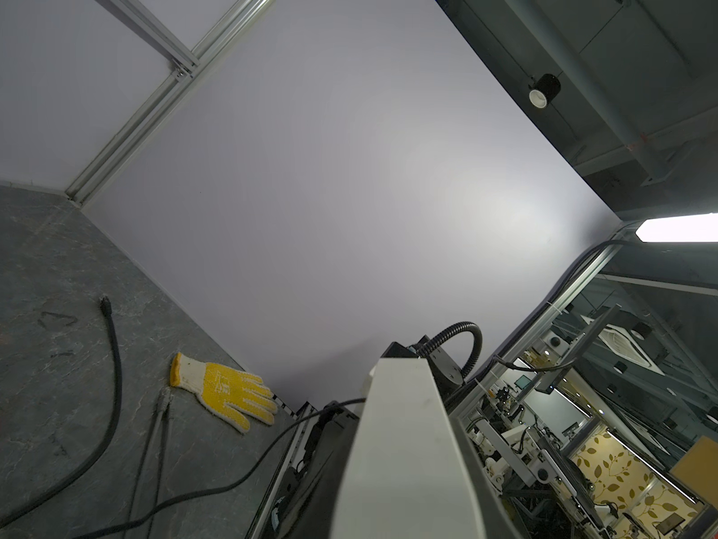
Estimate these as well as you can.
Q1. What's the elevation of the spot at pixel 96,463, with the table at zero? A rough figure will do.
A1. Around 0.00 meters

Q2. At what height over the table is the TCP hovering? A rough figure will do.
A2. Around 0.38 meters

